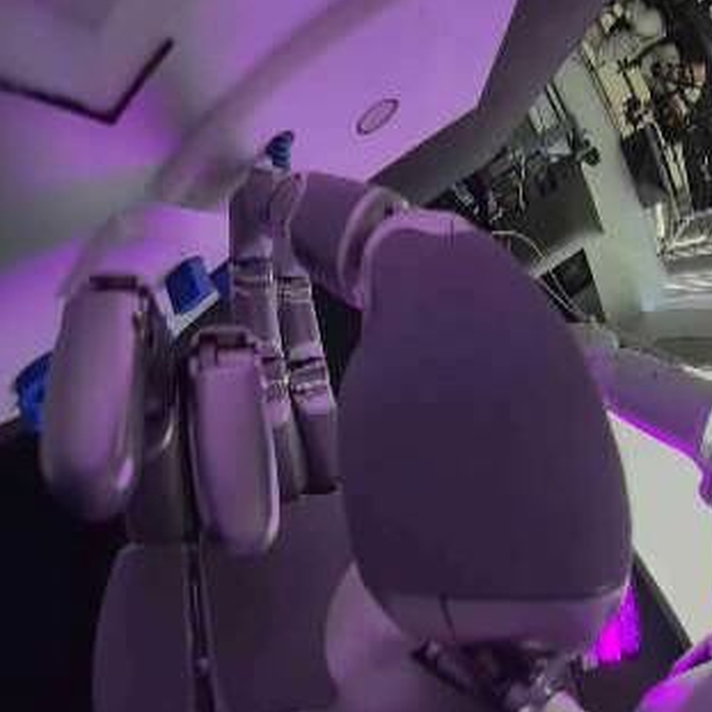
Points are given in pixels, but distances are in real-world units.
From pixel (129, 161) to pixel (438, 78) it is 14.3 centimetres.
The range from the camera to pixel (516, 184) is 130.0 centimetres.
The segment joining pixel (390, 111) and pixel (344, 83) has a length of 5.0 centimetres.
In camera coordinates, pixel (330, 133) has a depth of 12.0 centimetres.
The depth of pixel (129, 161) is 7.0 centimetres.
